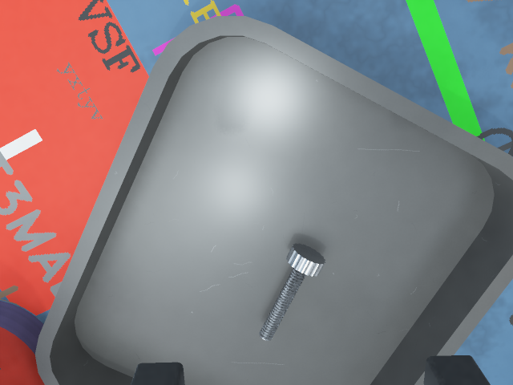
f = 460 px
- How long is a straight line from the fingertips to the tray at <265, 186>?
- 13.0 cm.
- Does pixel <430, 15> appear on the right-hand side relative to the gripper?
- Yep.
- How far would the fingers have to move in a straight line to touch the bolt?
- 11.4 cm.
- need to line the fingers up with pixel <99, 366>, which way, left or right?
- Left.
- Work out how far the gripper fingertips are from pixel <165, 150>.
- 14.6 cm.
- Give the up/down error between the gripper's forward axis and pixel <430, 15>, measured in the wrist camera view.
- 8.9 cm up.
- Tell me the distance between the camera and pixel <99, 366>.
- 27.2 cm.
